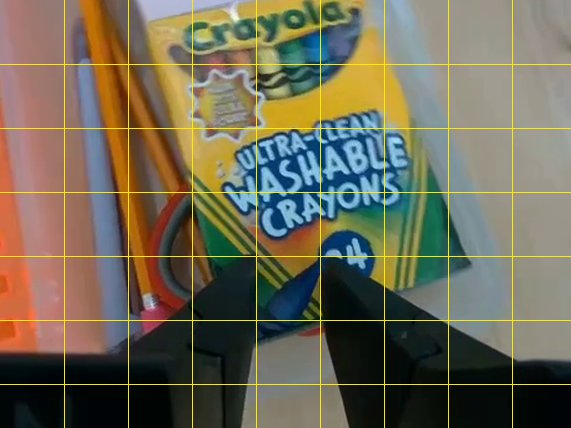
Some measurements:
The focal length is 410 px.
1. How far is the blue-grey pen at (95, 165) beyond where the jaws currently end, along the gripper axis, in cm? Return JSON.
{"answer_cm": 5.2}
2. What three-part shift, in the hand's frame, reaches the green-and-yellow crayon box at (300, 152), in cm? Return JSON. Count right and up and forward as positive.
{"right_cm": 0.3, "up_cm": 3.1, "forward_cm": 1.6}
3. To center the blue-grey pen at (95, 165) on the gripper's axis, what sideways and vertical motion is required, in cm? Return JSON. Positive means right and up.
{"right_cm": -6.9, "up_cm": 1.8}
